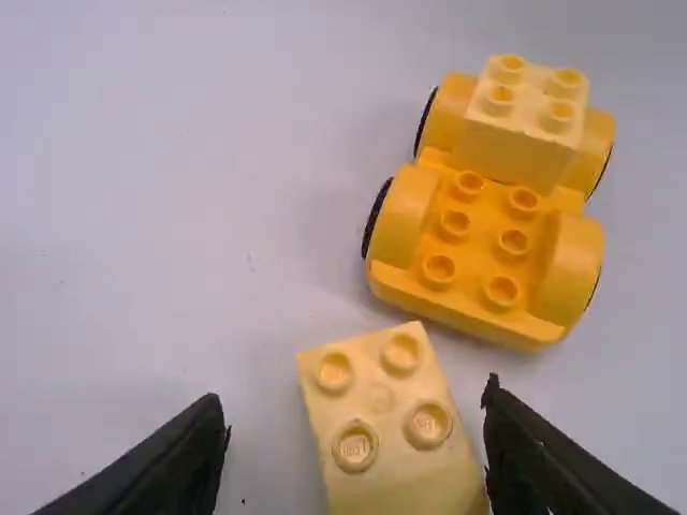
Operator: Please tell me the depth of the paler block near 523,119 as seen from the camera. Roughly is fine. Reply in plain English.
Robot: The paler block near 523,119 sits about 5 in away.
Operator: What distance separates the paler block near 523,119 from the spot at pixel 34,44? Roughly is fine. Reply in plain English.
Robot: Close to 9 in.
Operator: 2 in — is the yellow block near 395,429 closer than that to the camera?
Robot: No
